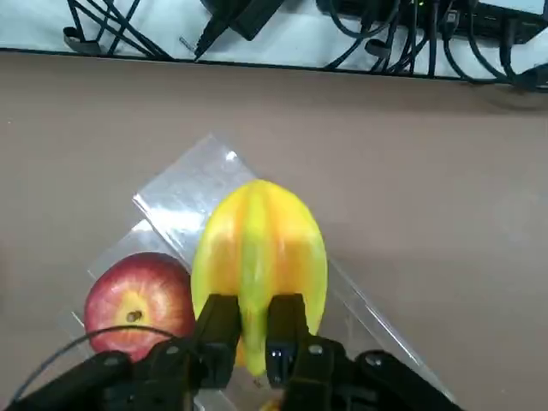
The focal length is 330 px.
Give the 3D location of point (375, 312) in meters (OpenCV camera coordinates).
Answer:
(0.110, 0.115, 0.367)

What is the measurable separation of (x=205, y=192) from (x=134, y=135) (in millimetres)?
207

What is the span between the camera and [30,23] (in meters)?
0.378

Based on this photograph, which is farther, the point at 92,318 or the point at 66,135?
the point at 66,135

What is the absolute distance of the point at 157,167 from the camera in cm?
37.4

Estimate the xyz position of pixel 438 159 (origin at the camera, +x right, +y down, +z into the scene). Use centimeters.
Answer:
(18.8, -5.7, 38.3)

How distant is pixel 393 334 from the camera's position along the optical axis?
365mm

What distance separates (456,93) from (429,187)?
119 mm

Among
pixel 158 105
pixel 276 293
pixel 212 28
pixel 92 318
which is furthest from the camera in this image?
pixel 158 105

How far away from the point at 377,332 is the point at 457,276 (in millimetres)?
112

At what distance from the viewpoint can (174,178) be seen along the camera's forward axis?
0.726 ft

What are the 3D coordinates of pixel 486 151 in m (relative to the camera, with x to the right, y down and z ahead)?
(0.246, -0.067, 0.385)

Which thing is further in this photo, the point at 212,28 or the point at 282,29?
the point at 282,29

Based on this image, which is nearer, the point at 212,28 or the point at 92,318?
the point at 92,318

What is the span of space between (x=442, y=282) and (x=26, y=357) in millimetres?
464

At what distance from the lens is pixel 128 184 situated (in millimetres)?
372

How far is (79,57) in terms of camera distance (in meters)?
0.383

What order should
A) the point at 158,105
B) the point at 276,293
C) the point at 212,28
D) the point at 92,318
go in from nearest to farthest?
the point at 276,293 < the point at 92,318 < the point at 212,28 < the point at 158,105

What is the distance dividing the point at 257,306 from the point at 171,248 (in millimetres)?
118

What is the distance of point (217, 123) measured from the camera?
1.248 ft

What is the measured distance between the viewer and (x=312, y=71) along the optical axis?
0.388m

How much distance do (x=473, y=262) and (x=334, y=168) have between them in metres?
0.191

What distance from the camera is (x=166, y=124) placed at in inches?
14.93
